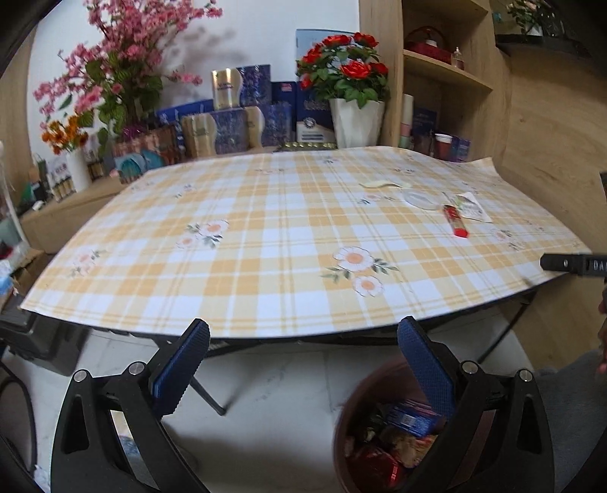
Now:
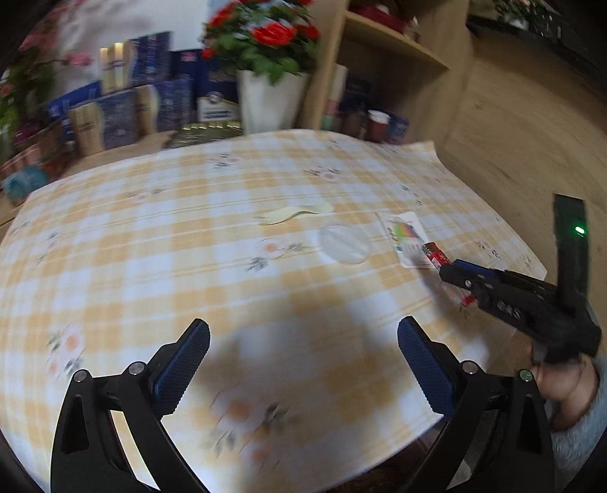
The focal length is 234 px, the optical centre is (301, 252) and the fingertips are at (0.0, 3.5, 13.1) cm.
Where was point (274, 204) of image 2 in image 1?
[371, 180]
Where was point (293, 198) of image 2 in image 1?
[383, 179]
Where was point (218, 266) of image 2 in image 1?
[339, 200]
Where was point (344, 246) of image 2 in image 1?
[421, 200]
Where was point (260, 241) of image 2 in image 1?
[364, 193]
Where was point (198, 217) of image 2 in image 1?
[318, 181]
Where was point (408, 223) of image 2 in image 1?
[466, 197]
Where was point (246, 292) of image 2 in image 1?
[358, 211]
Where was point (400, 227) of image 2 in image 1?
[460, 198]
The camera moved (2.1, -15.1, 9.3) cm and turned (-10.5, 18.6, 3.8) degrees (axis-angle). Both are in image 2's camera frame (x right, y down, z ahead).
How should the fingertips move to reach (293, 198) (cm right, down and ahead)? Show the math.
Match in image 1: (383, 179)
Lens distortion: too large to triangulate
Estimated depth ≈ 32.4 cm
Right of the camera = (x - centre x) × depth / focal length = (293 - 301) × 32.4 / 234 = -1.1 cm
Down from the camera = (y - centre y) × depth / focal length = (198 - 252) × 32.4 / 234 = -7.5 cm
From the fingertips = (right, down, depth) - fingertips = (-1.1, -7.5, 32.4) - (0.0, 3.5, 13.1) = (-1.1, -11.0, 19.3) cm
If I closed now, would that point be between the fingertips? no
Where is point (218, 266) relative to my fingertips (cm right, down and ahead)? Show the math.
Match in image 1: (339, 200)
Lens distortion: small
Corrected for the turn = (339, 200) rotated by (10.5, -18.6, -3.8) degrees = (257, 152)
Shift in y = 152 - 266 = -114 px
Pixels from centre = 152 - 252 = -100 px
Depth = (focal length × move down - pixels from centre × move ahead) / shift = (234 × (-15.1) - (-100) × 9.3) / (-114) = (-3533.4 - (-930)) / (-114) = -2603.4 / (-114) = 22.8 cm
Right of the camera ≈ -8.5 cm
Down from the camera ≈ 1.4 cm
From the fingertips = (right, down, depth) - fingertips = (-8.5, 1.4, 22.8) - (0.0, 3.5, 13.1) = (-8.5, -2.1, 9.7) cm
If I closed now, would that point be between the fingertips? no
